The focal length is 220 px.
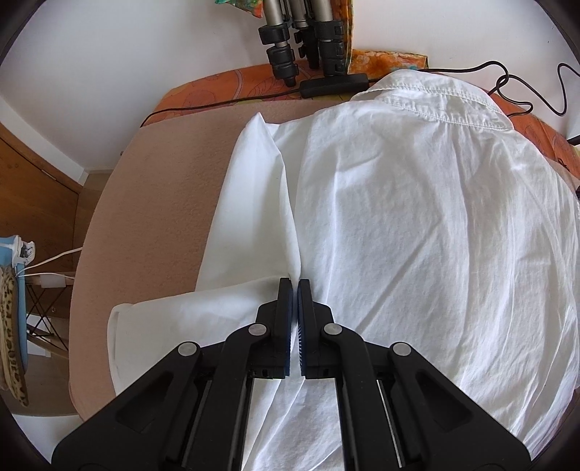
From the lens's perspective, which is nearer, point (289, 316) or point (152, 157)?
point (289, 316)

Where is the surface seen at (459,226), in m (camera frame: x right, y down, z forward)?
(0.104, -0.001, 0.110)

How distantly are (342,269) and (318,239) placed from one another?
2.2 cm

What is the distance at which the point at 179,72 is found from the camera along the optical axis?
0.274 metres

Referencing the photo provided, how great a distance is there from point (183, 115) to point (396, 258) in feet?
0.969

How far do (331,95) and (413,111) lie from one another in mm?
85

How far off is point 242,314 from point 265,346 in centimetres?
5.5

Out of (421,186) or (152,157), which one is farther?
(152,157)

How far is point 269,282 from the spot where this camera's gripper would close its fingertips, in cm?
1.6

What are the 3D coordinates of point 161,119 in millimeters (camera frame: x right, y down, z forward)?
(-195, -163, 266)

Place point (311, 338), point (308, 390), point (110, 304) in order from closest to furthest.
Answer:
point (311, 338) < point (308, 390) < point (110, 304)

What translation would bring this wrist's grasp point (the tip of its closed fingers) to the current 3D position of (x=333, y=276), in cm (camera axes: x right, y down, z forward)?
(2.3, -0.9, -0.4)

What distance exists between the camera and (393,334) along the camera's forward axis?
10.7 cm

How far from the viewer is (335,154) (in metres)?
0.148

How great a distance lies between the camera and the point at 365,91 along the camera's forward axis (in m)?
0.166

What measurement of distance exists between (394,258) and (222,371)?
0.347 ft

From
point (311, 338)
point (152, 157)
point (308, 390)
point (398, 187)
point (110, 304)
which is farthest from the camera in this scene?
point (152, 157)

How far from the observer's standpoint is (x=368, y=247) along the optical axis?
125 millimetres

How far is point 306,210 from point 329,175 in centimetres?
2.8

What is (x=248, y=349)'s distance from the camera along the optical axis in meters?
0.063

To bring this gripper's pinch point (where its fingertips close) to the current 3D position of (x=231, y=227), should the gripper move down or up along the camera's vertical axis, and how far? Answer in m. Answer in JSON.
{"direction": "up", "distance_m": 0.037}

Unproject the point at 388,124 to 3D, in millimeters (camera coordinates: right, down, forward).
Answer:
(74, -79, 146)

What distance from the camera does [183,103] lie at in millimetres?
266

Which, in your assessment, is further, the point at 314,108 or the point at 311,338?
the point at 314,108

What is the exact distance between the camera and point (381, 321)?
11.1cm

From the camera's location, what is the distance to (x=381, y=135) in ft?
0.475

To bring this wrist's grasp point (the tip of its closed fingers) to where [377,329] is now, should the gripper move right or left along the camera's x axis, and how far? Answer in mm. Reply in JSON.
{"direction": "right", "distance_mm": 48}
